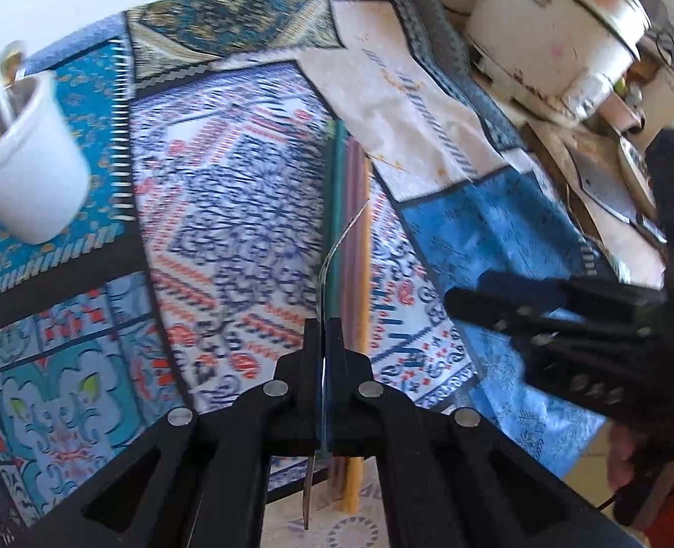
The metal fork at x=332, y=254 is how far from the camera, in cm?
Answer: 19.0cm
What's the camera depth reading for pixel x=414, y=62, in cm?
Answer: 31.6cm
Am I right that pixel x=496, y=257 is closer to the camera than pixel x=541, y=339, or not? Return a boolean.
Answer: false
